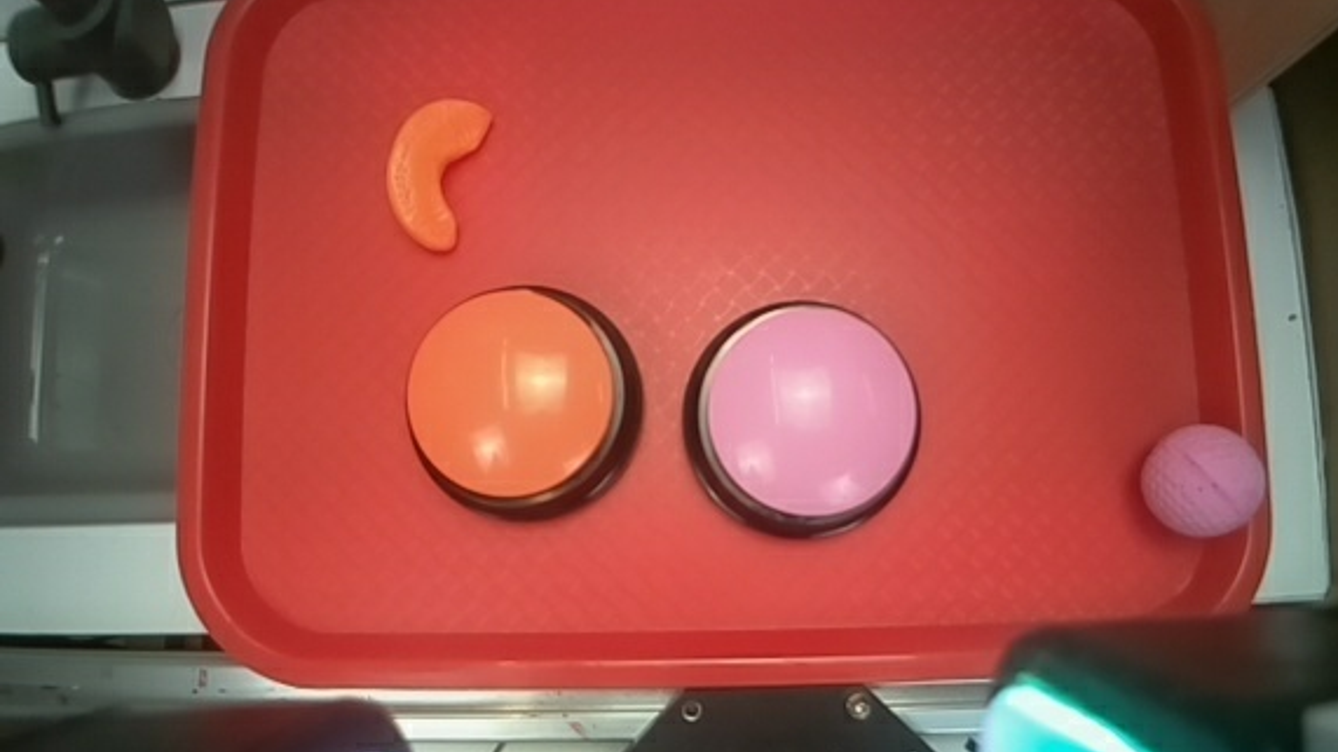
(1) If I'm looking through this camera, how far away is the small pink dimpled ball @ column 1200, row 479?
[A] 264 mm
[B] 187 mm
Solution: A
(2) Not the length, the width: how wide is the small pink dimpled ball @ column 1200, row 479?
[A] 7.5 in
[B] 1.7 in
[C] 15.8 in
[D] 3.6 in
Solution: B
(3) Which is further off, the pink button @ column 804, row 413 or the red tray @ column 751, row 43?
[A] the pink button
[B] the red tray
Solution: B
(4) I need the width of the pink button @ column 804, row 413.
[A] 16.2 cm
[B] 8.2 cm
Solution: B
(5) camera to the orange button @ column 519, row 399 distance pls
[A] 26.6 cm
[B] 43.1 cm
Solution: A
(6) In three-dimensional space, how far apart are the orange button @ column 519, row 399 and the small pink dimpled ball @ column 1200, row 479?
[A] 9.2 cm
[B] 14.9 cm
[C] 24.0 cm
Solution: C
